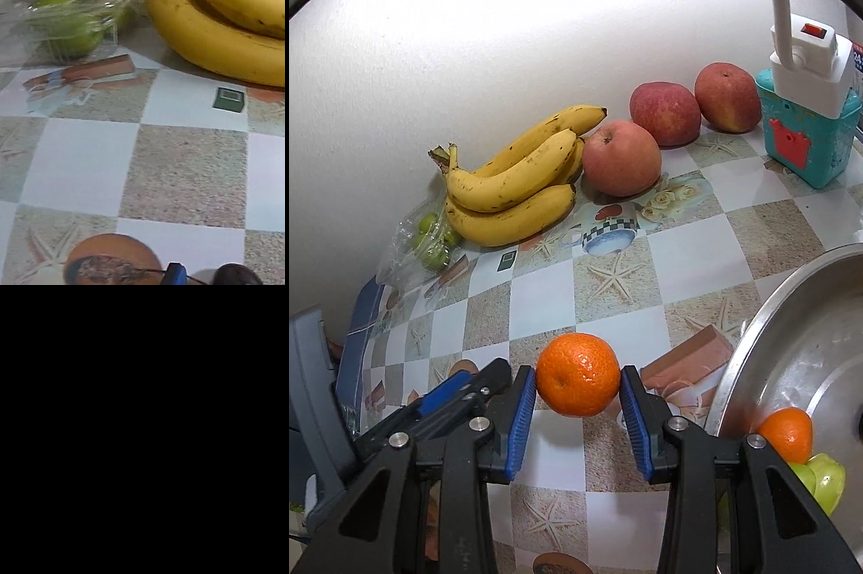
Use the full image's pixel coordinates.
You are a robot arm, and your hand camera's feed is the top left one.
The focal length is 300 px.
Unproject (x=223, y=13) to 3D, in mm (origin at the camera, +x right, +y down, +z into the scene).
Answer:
(51, -94, 191)

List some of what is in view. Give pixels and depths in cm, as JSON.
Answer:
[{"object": "checkered starfish-print tablecloth", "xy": [181, 182], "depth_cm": 15.9}]

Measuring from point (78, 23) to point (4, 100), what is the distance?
0.083 metres

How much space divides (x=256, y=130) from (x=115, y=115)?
0.298ft

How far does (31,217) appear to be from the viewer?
0.528 ft

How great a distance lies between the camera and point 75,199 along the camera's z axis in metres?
0.163

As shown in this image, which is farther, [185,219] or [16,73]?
[16,73]

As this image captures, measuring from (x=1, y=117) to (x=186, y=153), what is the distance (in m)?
0.147

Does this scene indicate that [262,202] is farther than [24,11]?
No

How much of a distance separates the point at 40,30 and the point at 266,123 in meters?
0.189

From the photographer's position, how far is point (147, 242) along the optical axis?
0.467ft

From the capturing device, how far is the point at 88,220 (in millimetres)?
154

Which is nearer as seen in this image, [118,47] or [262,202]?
[262,202]

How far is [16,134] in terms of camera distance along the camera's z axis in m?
0.198

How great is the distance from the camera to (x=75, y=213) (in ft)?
0.519

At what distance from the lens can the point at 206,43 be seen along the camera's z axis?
0.639 ft

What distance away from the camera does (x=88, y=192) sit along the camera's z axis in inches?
6.46

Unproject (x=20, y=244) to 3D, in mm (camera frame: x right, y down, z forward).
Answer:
(-74, 53, 153)
